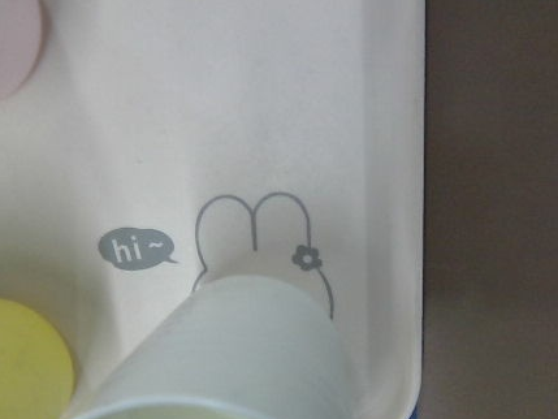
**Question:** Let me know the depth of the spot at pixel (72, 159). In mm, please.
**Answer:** 221 millimetres, roughly.

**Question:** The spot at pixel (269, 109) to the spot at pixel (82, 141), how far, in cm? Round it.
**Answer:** My estimate is 7 centimetres.

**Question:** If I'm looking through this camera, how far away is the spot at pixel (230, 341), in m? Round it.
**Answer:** 0.14 metres.

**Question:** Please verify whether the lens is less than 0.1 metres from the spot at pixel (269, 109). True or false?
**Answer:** False

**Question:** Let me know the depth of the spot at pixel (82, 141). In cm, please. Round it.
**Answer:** 22 centimetres, roughly.

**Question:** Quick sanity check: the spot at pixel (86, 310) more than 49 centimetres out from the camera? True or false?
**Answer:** False

